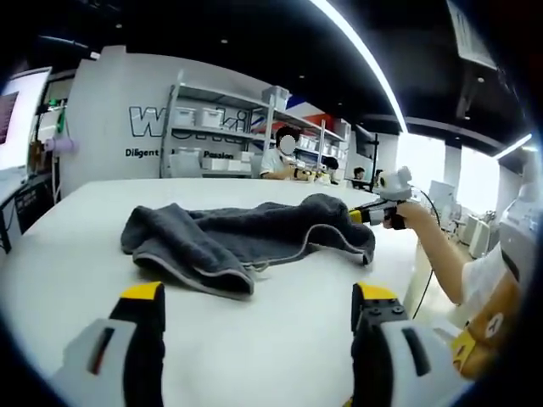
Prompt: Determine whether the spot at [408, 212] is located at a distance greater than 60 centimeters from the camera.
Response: Nope.

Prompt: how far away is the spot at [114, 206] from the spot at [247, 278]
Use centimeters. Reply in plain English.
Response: A straight line from the spot at [247, 278] to the spot at [114, 206] would be 51.8 centimeters long.

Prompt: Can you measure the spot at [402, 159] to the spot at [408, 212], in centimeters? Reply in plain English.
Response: The segment joining the spot at [402, 159] and the spot at [408, 212] has a length of 627.2 centimeters.

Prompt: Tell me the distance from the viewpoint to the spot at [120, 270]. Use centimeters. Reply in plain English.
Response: Measured from the camera, the spot at [120, 270] is 18.3 centimeters away.

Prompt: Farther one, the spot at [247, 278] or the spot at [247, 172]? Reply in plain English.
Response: Seen from the camera, of the spot at [247, 278] and the spot at [247, 172] the further one is the spot at [247, 172].

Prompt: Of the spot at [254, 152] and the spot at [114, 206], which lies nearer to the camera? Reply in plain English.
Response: Of the spot at [254, 152] and the spot at [114, 206], nearest the camera position is the spot at [114, 206].

